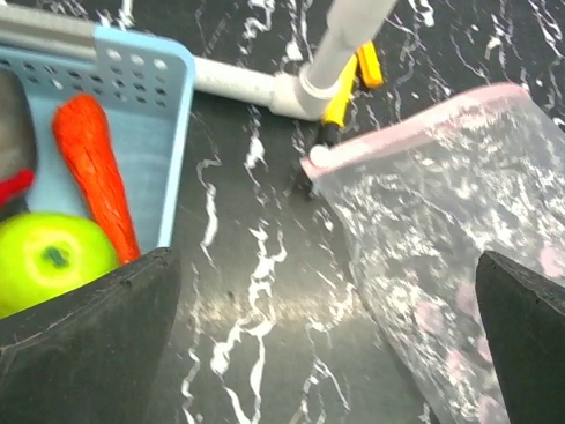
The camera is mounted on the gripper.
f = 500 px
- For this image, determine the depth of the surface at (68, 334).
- around 0.092 meters
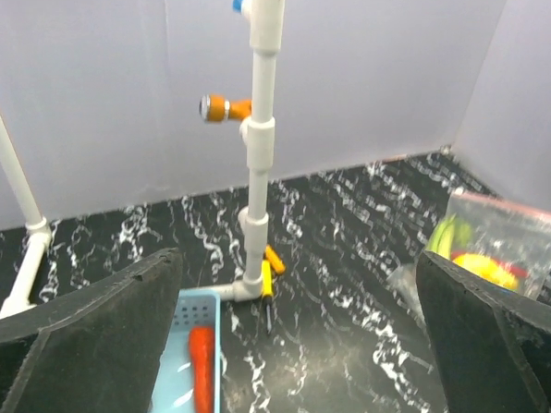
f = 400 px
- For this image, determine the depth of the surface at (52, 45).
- around 0.652 meters
